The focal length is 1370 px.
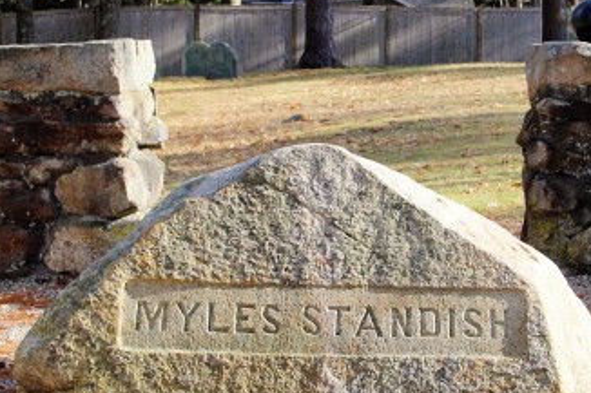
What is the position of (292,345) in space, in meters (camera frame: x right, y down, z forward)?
(-0.01, 0.48, 4.45)

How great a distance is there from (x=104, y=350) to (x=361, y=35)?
2534 cm

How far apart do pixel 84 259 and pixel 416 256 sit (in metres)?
3.79

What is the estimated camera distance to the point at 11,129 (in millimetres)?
7849

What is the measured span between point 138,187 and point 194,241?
340cm

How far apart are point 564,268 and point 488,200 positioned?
242 cm

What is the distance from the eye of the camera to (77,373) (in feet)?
14.9

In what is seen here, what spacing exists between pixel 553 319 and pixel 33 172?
163 inches

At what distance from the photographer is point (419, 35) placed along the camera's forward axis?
29750 millimetres

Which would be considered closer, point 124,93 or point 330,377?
point 330,377

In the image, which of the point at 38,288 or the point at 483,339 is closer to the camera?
the point at 483,339

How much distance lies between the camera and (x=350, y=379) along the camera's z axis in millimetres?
4417

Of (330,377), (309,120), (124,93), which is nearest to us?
(330,377)

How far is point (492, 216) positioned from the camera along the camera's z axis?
1002 cm

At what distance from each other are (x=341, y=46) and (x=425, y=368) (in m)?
25.3

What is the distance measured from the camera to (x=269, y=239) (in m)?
4.51

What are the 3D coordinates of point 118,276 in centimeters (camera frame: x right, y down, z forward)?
(-59, 27, 456)

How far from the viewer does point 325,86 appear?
21.4 m

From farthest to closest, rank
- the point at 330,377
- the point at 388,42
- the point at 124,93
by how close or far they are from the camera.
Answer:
the point at 388,42 → the point at 124,93 → the point at 330,377

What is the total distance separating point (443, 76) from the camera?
21943 millimetres

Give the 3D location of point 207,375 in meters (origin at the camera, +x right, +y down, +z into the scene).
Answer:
(-0.29, 0.59, 4.48)

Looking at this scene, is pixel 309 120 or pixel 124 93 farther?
pixel 309 120

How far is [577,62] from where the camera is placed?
8.16 meters
